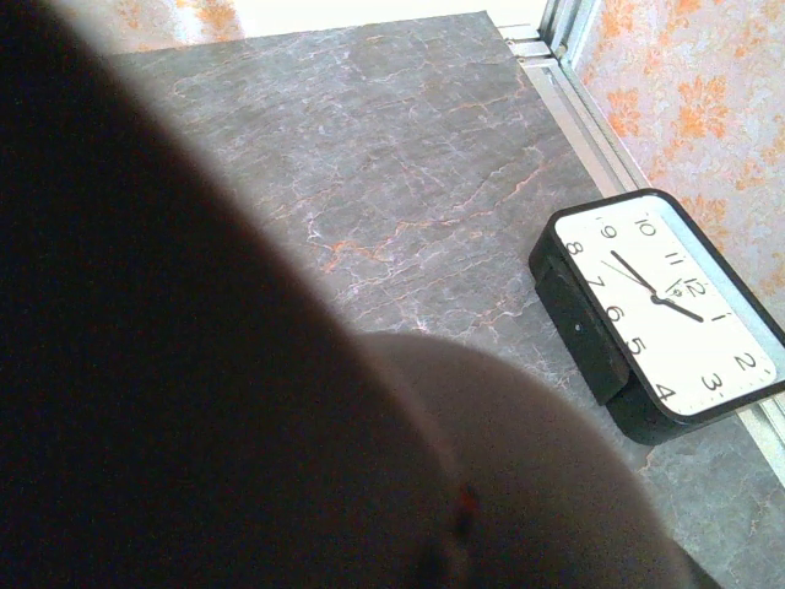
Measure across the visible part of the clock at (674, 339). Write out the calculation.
Physical size ≈ 14.5 cm
Opposite edges: (596, 201), (719, 418)
Size in the image = sqrt((719 - 596)^2 + (418 - 201)^2) = 249 px
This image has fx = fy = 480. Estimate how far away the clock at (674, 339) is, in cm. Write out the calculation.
Distance from the camera = focal length * physical size / size in the image = 480 * 14.5 / 249 = 28.0 cm
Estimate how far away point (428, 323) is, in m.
0.308
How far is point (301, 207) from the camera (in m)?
0.351
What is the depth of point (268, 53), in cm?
44.3
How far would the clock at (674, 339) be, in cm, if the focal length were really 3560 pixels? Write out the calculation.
Distance from the camera = focal length * physical size / size in the image = 3560 * 14.5 / 249 = 207.3 cm
